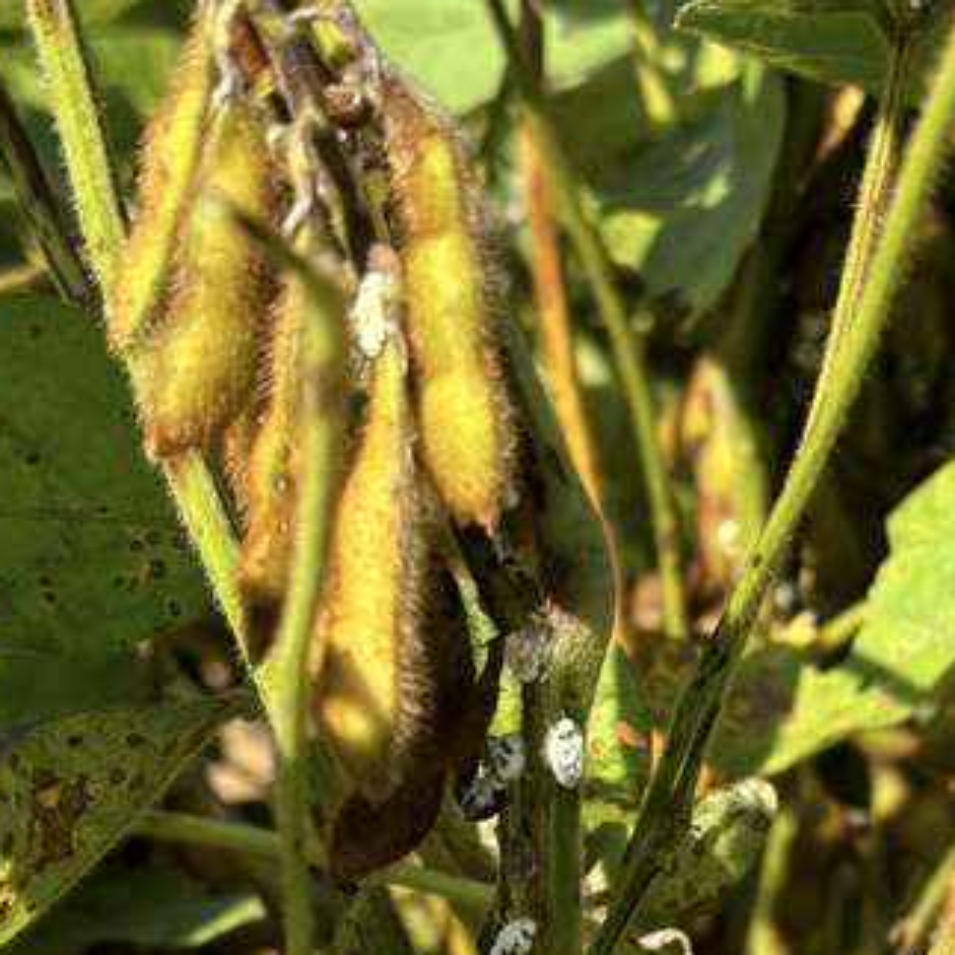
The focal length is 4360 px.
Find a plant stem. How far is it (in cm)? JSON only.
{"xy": [855, 329], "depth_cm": 43.3}
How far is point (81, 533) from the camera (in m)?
0.502
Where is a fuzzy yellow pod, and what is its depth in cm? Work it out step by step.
Location: (379, 595)
Endpoints: (368, 796), (391, 329)
Size in the image = √((391 − 368)² + (796 − 329)²) = 468 px
Actual size ≈ 4.3 cm
Depth = focal length × actual size / size in the image = 4360 × 4.3 / 468 = 40.1 cm
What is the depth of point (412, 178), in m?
0.404
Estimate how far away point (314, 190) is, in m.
0.400
